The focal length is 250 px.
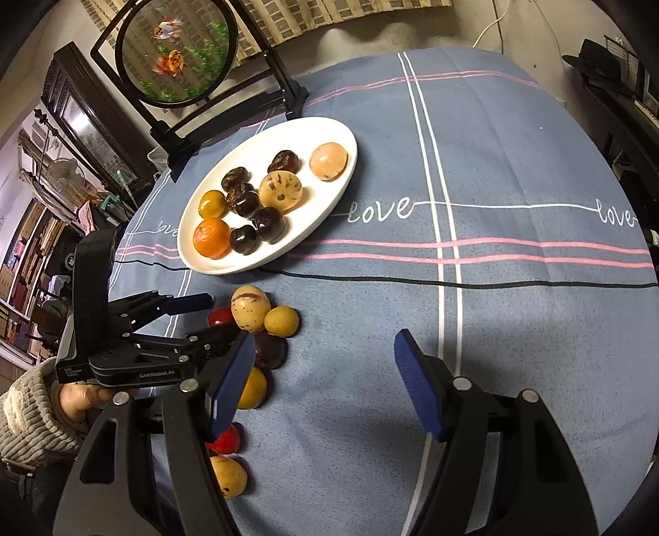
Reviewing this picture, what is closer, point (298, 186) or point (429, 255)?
point (429, 255)

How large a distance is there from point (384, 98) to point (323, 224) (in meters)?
0.238

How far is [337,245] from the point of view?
0.738ft

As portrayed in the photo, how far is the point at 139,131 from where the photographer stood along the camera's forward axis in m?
1.140

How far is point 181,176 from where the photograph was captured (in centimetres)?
49.6

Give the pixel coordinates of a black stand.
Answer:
(177, 50)

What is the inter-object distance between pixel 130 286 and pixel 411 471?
494mm

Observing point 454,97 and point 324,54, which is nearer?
point 454,97

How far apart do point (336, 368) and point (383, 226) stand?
0.408 feet

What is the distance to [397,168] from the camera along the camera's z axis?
0.237m

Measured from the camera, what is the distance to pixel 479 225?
17.1cm

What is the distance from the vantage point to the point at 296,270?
23.5 cm

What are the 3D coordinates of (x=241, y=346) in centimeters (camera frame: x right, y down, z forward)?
(-3.7, 3.4, 10.4)

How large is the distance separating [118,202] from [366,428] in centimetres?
217.8

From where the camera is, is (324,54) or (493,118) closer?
(493,118)

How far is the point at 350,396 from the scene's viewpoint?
0.528ft

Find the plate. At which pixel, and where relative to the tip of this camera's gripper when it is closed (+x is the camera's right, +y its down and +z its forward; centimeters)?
(334, 194), offset (0.5, -10.2, 8.5)

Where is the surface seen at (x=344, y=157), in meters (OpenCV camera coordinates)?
(0.019, -0.119, 0.250)

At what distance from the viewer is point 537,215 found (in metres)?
0.149
